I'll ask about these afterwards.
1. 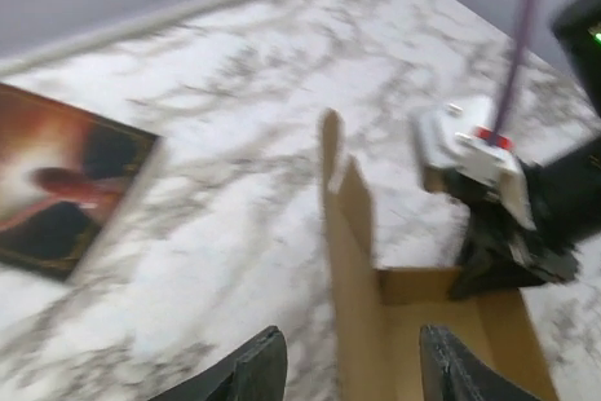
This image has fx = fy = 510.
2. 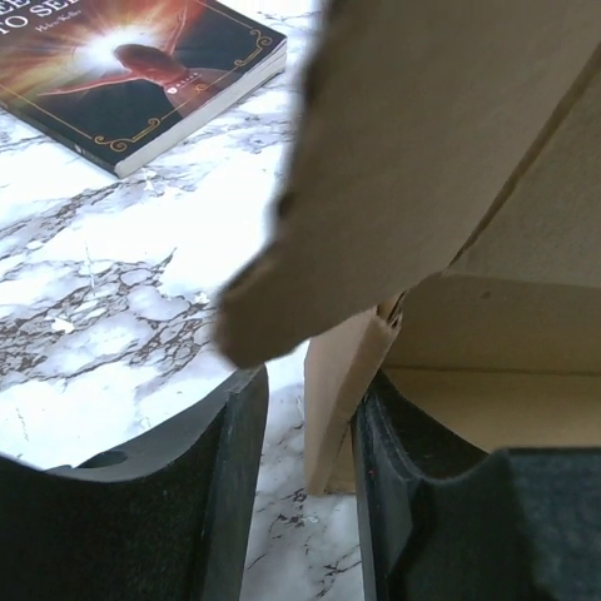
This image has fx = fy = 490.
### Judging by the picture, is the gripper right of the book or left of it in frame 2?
right

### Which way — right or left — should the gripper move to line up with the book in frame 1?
left

